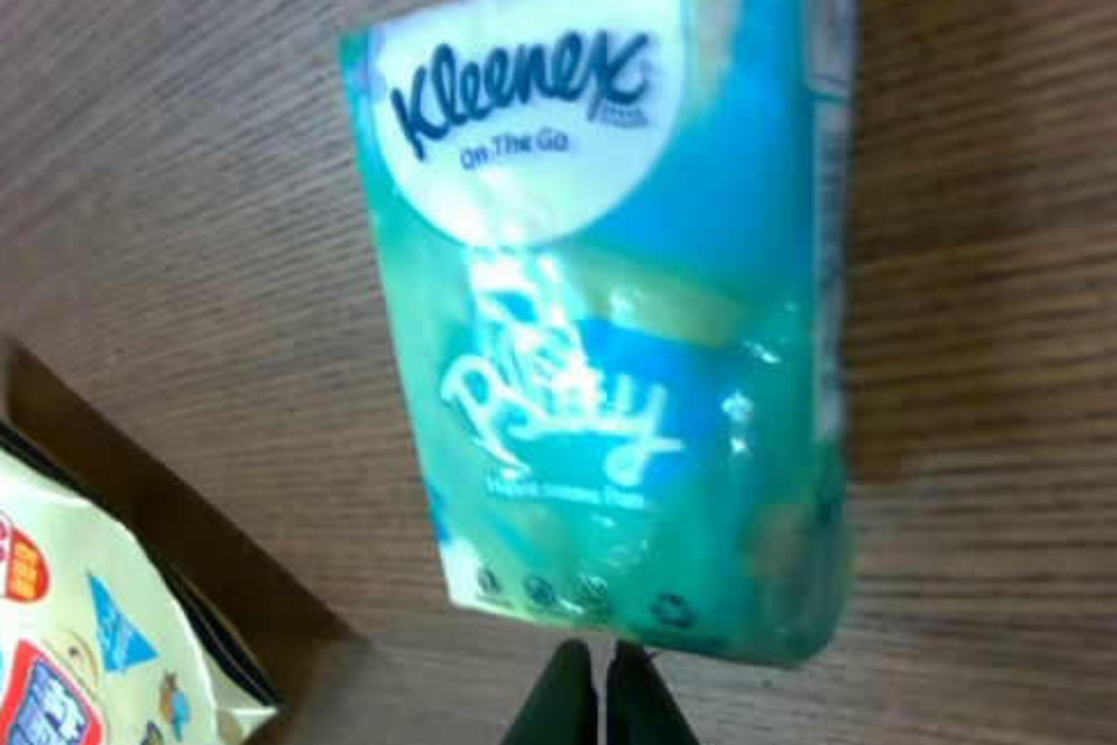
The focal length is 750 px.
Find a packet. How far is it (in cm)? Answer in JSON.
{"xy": [603, 127], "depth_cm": 5.9}
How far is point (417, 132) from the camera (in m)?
0.067
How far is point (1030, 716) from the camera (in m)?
0.104
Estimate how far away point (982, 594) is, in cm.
10.0
